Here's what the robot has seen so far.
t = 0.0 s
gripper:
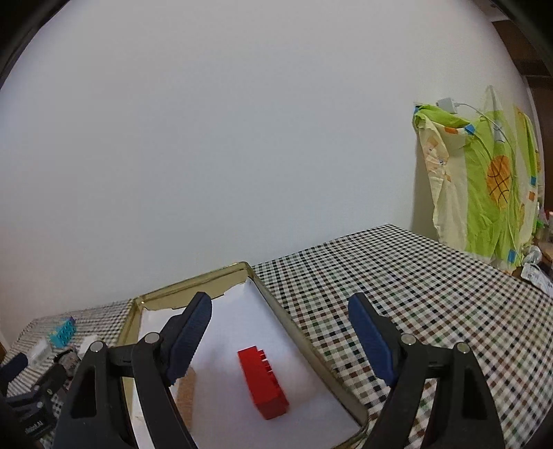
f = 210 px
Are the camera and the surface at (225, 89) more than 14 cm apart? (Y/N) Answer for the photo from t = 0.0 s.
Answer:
Y.
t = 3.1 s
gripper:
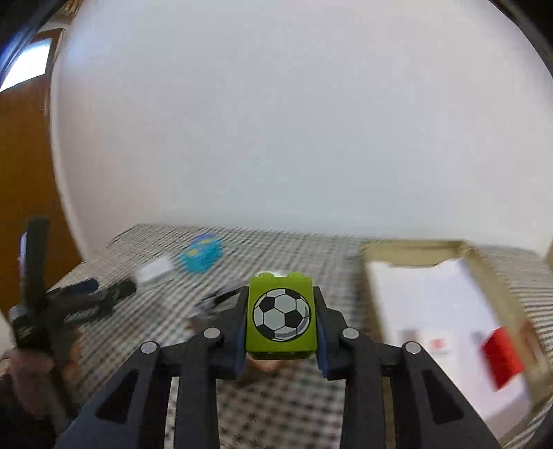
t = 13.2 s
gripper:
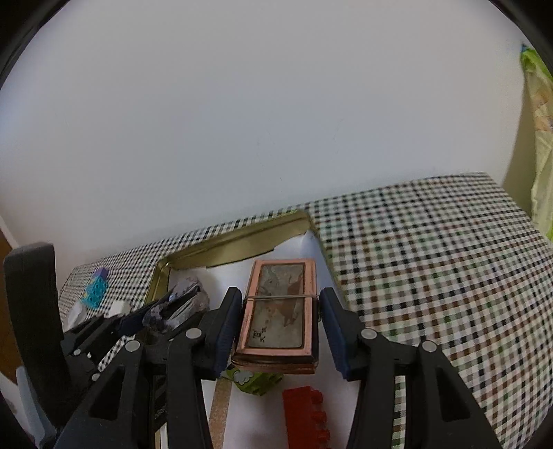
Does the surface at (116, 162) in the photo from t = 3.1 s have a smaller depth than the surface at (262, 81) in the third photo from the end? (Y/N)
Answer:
N.
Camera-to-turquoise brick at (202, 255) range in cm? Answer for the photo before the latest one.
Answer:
36.1
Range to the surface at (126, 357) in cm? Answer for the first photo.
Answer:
5.7
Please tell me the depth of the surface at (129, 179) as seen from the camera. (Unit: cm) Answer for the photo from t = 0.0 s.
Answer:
30.5
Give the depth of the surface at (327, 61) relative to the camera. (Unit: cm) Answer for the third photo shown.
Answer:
18.5
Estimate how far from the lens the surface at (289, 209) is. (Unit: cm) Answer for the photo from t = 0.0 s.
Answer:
39.6
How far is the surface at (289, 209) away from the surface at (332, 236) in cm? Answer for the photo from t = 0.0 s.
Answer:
11.5
